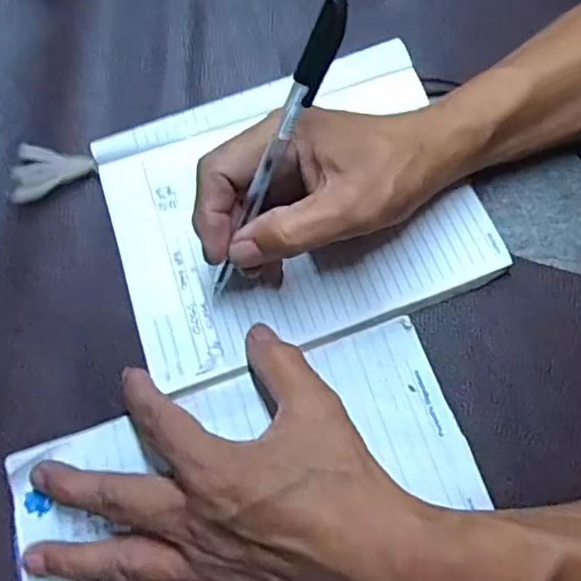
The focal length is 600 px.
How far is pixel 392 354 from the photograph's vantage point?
12.37 inches

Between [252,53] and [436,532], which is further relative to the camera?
[252,53]

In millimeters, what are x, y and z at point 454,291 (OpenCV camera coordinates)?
(88, 0, 320)

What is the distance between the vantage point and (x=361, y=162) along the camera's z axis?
27.1 cm

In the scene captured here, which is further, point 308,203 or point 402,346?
point 402,346

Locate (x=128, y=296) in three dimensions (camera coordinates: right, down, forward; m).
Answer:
(-0.086, 0.002, 0.333)

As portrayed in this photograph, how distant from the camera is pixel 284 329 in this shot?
1.050ft

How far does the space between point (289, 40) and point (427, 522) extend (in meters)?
0.297

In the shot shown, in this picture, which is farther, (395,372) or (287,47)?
(287,47)

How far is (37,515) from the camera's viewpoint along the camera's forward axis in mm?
304

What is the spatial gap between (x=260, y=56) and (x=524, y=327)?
234mm

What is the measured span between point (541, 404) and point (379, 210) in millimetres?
135

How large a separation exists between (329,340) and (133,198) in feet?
0.451

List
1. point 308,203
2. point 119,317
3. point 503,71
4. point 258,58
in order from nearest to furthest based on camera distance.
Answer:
1. point 308,203
2. point 503,71
3. point 119,317
4. point 258,58

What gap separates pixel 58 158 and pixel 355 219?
7.61 inches

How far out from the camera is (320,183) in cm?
27.4

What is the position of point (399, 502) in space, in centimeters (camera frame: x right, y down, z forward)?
(4.3, 8.1, 24.3)

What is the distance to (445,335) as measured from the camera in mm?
322

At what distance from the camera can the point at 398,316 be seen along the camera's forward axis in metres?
0.317

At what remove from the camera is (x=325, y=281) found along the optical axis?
0.326 m

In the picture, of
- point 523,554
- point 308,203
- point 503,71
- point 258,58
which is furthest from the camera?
point 258,58

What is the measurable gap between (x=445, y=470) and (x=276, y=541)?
9.3 cm

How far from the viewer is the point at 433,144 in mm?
282
